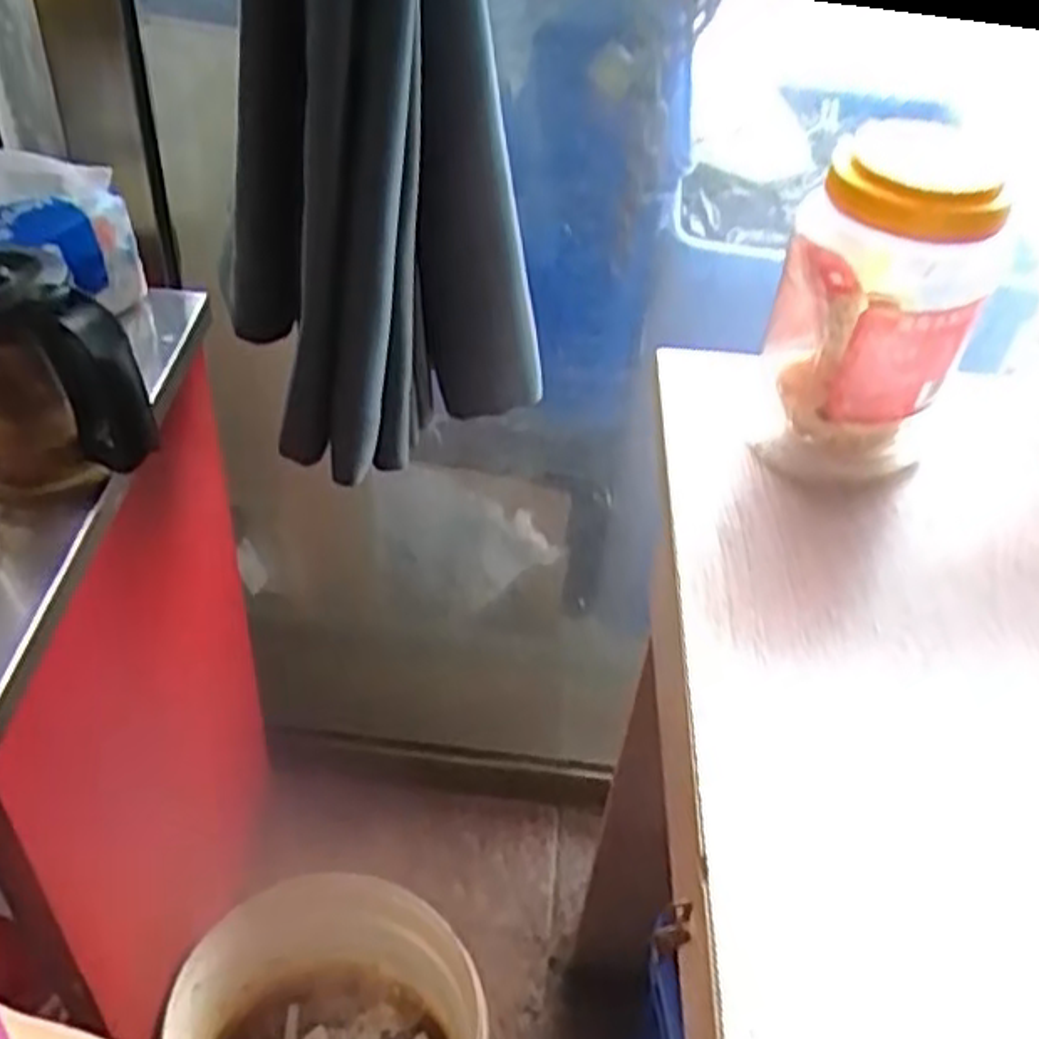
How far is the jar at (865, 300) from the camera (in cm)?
54.1
